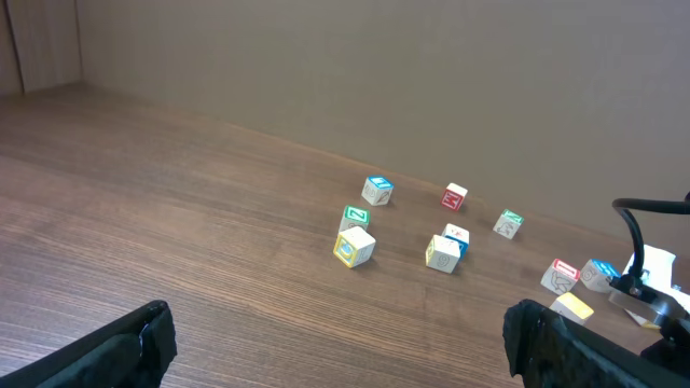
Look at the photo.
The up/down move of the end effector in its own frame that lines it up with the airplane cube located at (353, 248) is 6 in down.
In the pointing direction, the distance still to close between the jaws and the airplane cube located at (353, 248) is 9 in.
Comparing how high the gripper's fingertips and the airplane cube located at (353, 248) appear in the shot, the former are lower.
